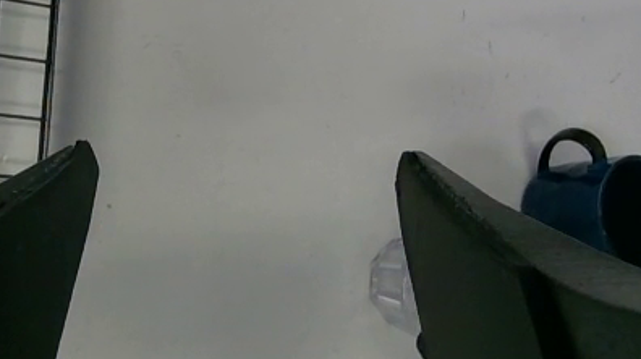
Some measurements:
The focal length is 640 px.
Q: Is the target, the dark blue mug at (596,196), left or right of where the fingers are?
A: Right.
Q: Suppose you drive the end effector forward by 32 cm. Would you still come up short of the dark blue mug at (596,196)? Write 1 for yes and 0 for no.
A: 0
